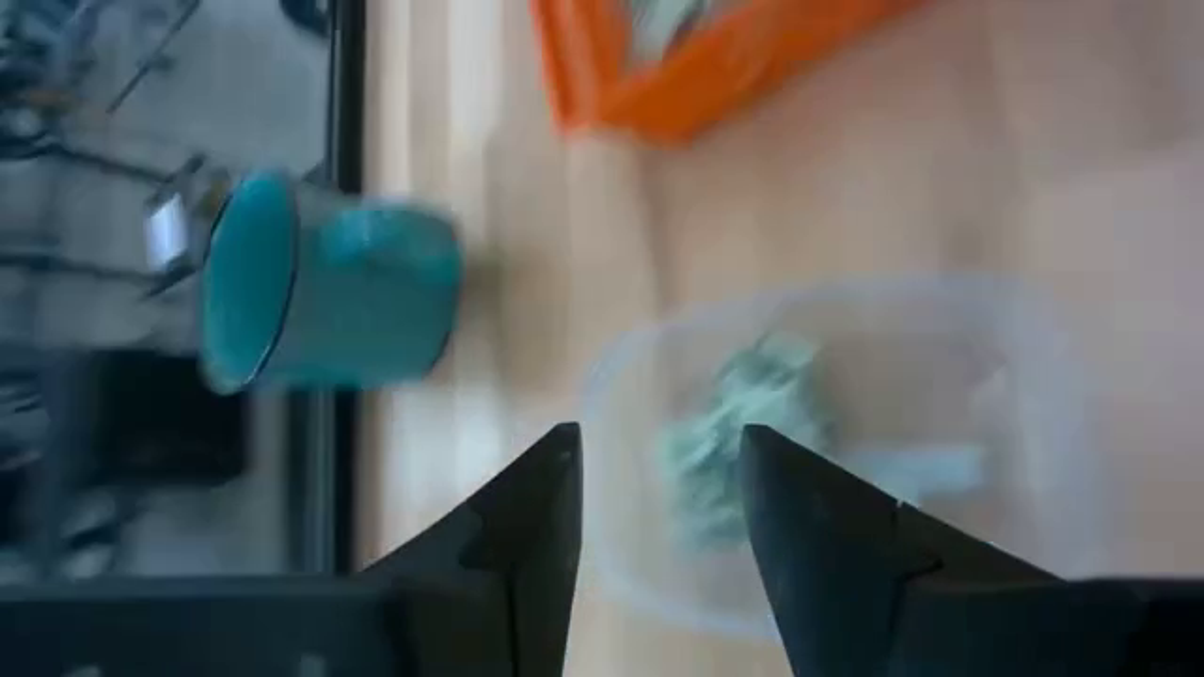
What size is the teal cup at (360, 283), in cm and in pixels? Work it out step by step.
Real span: about 14.1 cm
Endpoints: (202, 283), (461, 283)
Apparent span = 461 - 202 = 259 px
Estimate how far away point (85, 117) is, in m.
3.248
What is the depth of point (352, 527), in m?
0.379
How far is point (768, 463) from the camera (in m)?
0.090
